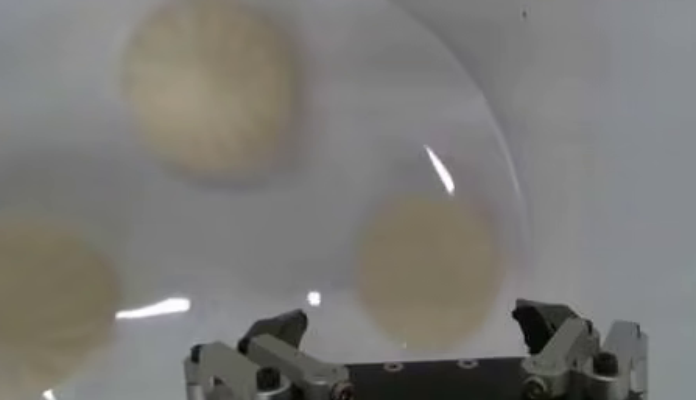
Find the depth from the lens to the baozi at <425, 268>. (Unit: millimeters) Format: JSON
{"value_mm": 291}
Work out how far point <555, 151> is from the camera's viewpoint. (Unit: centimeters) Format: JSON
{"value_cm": 31.7}
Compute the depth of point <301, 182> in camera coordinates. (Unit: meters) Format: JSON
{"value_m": 0.275}
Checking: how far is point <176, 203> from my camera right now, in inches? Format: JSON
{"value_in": 10.2}
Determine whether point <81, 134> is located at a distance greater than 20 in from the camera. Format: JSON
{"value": false}
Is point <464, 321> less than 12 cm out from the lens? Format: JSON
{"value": false}
